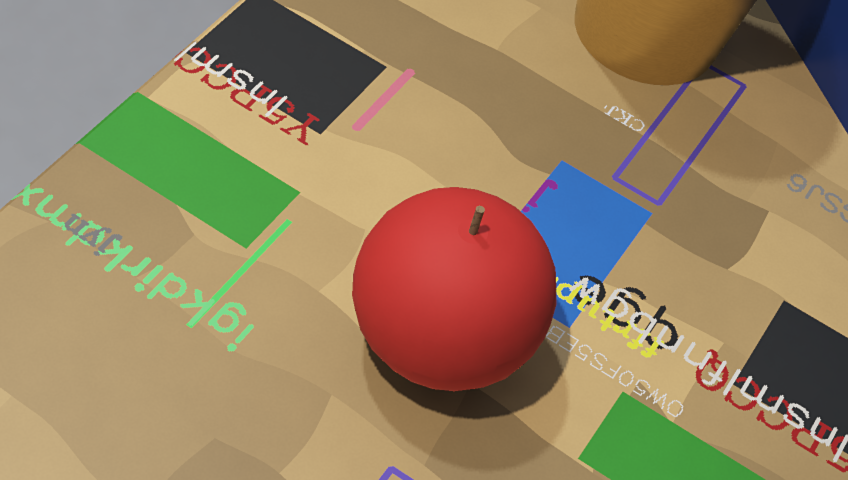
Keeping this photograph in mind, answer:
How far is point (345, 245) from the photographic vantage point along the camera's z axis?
48.5 cm

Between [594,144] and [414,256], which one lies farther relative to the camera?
[594,144]

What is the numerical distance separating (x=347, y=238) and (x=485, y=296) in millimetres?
81

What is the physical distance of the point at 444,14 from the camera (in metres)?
0.557

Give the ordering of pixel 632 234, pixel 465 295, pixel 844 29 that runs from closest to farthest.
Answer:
pixel 465 295
pixel 632 234
pixel 844 29

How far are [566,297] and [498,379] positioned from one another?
58mm

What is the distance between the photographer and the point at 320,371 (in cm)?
45.5

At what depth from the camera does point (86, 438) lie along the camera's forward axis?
0.428 meters

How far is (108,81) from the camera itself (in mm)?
1520

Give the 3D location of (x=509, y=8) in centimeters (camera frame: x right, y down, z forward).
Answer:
(3.2, -8.6, 56.5)

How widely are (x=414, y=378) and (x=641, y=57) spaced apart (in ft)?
0.552

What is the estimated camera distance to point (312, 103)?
1.703ft

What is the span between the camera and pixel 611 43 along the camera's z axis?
0.544 metres

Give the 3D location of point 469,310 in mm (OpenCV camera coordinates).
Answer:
(12, 19, 418)

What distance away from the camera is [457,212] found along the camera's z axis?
430 millimetres

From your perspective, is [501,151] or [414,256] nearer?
[414,256]

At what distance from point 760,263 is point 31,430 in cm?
24.2

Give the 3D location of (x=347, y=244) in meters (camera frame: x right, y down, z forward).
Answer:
(-0.024, 0.001, 0.485)

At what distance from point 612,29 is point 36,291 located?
220 mm

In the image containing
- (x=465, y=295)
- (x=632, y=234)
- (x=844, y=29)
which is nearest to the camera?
(x=465, y=295)

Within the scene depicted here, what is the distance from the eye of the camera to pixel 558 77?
21.54 inches
